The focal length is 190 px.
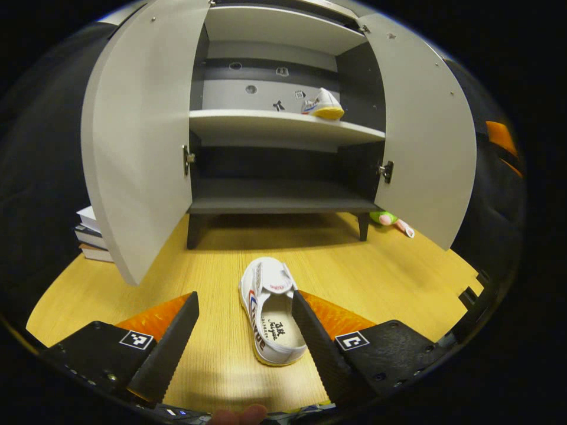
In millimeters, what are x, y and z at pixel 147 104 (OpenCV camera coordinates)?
(-157, -155, 149)

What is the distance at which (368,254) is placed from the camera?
0.502 metres

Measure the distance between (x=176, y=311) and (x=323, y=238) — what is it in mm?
508

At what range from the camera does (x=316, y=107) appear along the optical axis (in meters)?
0.371

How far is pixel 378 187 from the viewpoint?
49.1 cm

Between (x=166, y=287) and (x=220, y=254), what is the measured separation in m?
0.173

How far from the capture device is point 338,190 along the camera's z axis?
0.607 metres

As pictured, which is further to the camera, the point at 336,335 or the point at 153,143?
the point at 153,143

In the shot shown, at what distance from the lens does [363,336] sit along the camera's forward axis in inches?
2.83

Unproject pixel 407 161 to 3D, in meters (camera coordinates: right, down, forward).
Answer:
(0.311, -0.138, 0.374)

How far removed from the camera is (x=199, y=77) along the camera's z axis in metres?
0.391

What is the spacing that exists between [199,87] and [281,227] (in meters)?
0.590

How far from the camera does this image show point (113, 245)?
0.119 meters

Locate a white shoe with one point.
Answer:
[270,311]

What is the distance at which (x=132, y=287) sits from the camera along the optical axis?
27.3 centimetres

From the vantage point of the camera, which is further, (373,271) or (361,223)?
(361,223)

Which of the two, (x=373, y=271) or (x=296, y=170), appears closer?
(x=373, y=271)

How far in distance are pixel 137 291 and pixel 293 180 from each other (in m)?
0.621
